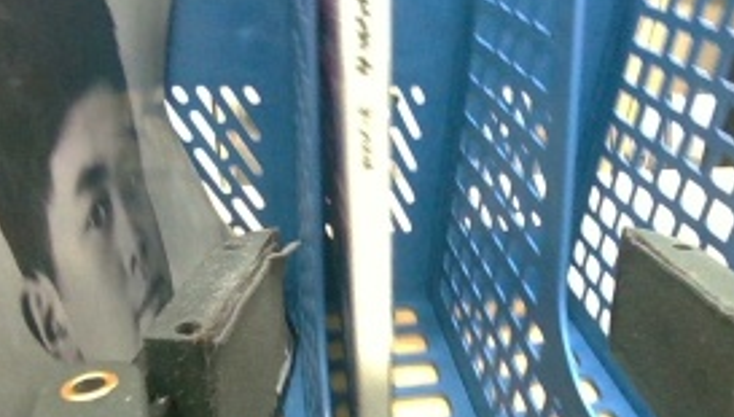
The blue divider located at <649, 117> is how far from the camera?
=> 0.272 metres
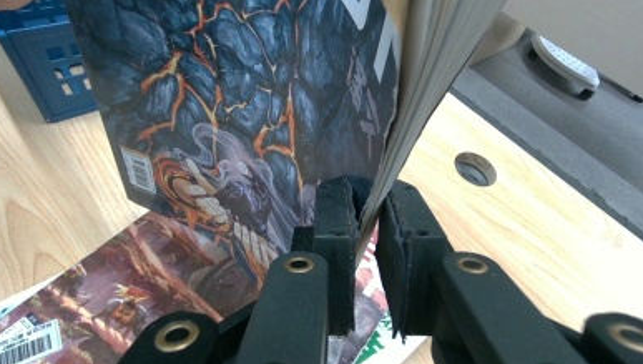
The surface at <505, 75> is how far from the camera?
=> 1.644 metres
